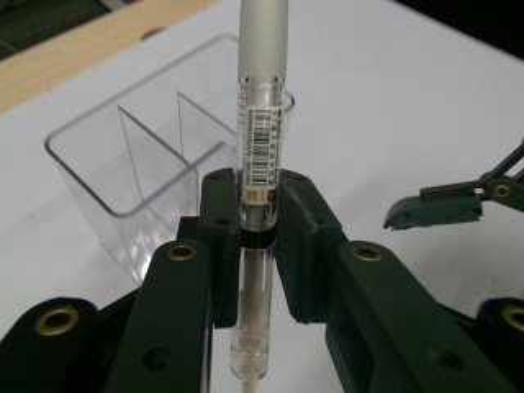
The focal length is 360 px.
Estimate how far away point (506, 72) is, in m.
0.377
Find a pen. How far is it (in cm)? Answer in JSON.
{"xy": [259, 151], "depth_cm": 9.7}
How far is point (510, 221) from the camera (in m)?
0.276
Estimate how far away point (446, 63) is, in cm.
38.0
